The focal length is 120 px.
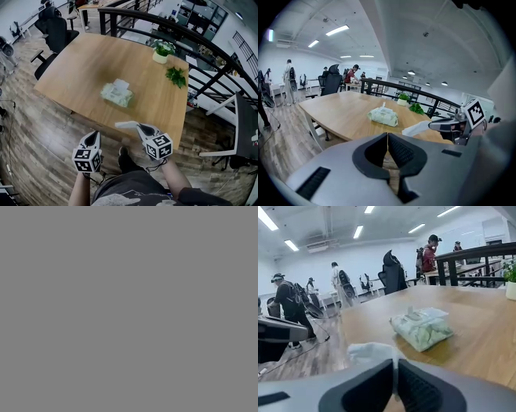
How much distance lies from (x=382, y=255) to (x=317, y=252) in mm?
3024

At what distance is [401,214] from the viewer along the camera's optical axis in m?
4.228

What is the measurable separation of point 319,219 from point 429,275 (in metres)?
4.210

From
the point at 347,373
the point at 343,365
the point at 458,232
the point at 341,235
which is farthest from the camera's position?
the point at 341,235

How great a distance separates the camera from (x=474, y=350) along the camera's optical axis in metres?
0.225

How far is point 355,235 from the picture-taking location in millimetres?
4366

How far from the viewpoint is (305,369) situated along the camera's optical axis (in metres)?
1.519

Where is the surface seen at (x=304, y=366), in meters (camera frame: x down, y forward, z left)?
(0.911, 1.569, 1.289)

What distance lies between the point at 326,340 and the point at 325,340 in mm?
26

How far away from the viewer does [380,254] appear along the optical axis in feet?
17.544

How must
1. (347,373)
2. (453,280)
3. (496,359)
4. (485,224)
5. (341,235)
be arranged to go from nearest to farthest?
(347,373) < (496,359) < (453,280) < (485,224) < (341,235)

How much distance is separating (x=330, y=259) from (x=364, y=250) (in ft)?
5.282

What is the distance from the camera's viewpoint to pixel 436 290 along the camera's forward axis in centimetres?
81.8

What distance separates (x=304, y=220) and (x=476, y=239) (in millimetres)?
6433

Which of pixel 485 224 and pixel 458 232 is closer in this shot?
pixel 485 224

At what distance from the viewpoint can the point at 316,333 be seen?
2.780m

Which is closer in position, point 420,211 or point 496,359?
point 496,359

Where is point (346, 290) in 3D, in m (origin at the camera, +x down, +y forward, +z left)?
(-0.536, 3.322, 1.162)

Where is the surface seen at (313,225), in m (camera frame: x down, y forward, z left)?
(-3.081, 3.518, 2.821)

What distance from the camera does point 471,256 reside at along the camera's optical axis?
0.723m

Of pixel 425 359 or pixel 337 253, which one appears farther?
pixel 337 253

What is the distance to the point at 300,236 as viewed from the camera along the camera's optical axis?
12.434 feet

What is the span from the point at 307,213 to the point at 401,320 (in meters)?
4.579
